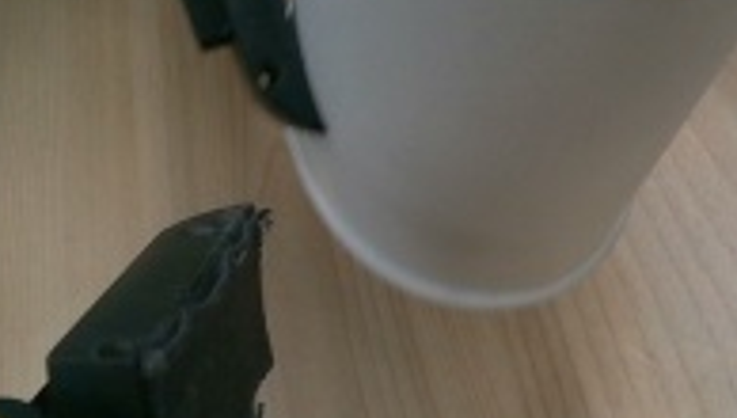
Tell which is farther away: pixel x=195, y=412 or pixel x=207, y=138.
=> pixel x=207, y=138
What depth does the camera see pixel x=153, y=393 at? Roughly is fine.
=> 7 centimeters
i need the depth for pixel x=681, y=366
Roughly is fine.
=> 19 centimeters
Please give distance of pixel x=195, y=412 from pixel x=655, y=393. Roughly is fine.
=> 15 centimeters
Has pixel x=655, y=393 got more than 10 centimeters of space between it and the camera?
=> yep
